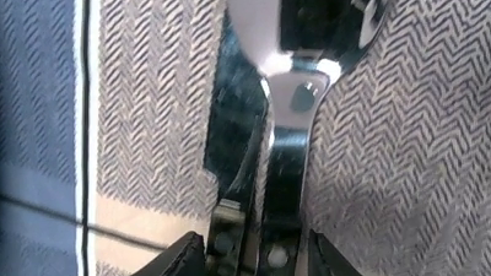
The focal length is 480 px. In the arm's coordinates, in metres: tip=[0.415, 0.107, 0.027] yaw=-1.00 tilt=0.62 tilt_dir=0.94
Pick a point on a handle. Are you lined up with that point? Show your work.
Handle: at (227, 226)
Going straight down, the gripper lands at: (257, 241)
Error right in the image ~ -0.012 m
Error up in the image ~ 0.002 m
Image right, in the arm's axes = (cos(yaw), sin(yaw)) = (cos(-1.00), sin(-1.00)) = (0.540, -0.841)
Image up, in the arm's axes = (-sin(yaw), cos(yaw)) = (0.841, 0.540)
Move = error right * image right + error up * image up = -0.012 * (0.540, -0.841) + 0.002 * (0.841, 0.540) = (-0.005, 0.011) m
Goal = tip + move = (0.415, 0.107) + (-0.005, 0.011) = (0.410, 0.118) m
Length of the move = sqrt((-0.005)**2 + 0.011**2) = 0.012 m
Lined up (within 0.02 m)? 0.012 < 0.02, so yes
